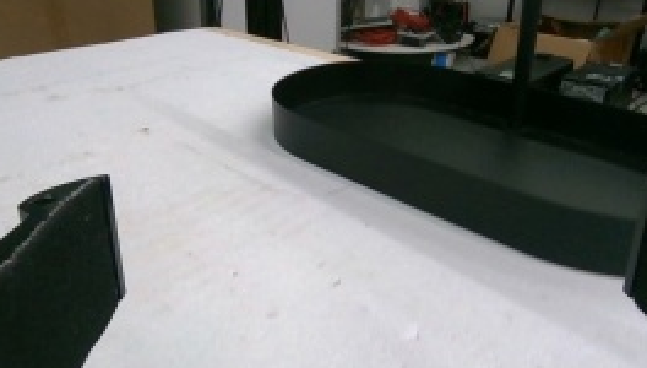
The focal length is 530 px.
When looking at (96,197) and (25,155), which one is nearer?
(96,197)

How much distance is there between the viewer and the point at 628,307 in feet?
0.71

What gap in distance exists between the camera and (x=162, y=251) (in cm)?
24.9

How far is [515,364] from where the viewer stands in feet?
0.62

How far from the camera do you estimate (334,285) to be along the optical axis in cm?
22.7

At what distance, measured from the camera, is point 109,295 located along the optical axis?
8.9 cm

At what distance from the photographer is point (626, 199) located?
29.3cm

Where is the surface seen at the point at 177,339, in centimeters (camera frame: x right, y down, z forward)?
(-5.4, 5.8, 19.8)

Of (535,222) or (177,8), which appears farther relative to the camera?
(177,8)

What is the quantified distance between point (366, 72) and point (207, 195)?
0.659 ft

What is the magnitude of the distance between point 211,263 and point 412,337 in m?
0.10

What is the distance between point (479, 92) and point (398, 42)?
8.488 ft

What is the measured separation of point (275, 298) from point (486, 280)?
0.298ft

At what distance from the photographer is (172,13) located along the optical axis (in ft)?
7.57

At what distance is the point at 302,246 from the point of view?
0.831 ft

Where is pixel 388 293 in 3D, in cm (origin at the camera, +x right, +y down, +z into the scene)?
(2.7, 4.5, 22.3)

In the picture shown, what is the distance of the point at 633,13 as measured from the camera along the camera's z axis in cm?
261.6

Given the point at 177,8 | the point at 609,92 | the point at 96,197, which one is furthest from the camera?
the point at 177,8

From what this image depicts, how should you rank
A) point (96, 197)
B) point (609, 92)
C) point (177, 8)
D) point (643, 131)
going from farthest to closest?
point (177, 8)
point (609, 92)
point (643, 131)
point (96, 197)

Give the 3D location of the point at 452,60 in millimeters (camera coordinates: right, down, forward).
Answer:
(706, -682, 2930)

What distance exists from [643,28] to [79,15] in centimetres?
236.2

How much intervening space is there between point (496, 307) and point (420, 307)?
0.03m
